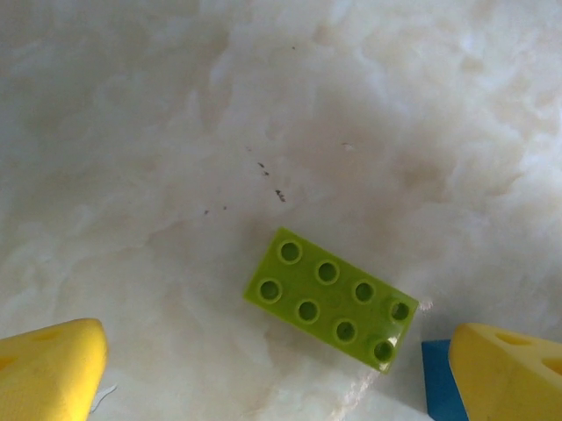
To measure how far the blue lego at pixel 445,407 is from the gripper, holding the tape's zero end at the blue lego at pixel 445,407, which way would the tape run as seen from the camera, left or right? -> Left.
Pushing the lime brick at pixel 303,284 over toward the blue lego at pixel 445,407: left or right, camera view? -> Right.
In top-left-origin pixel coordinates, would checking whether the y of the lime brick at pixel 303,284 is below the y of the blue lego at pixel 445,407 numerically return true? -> Yes.
